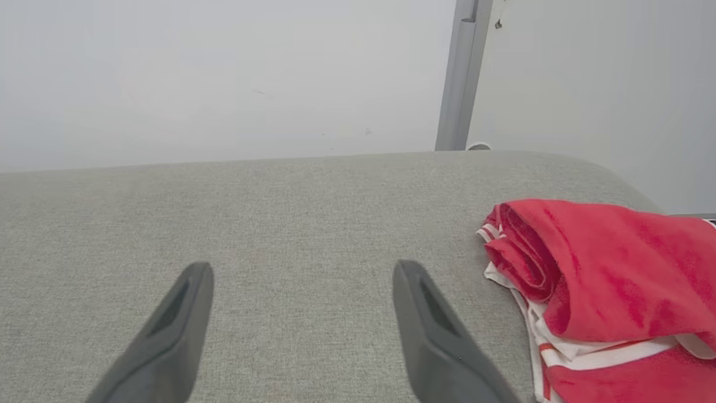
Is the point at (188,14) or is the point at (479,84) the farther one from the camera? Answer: The point at (479,84) is the more distant one.
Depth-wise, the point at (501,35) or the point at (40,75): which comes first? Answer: That's the point at (40,75).
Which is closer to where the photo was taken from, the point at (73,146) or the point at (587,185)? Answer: I'd say the point at (587,185).
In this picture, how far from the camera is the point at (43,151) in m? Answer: Depth: 0.592 meters.
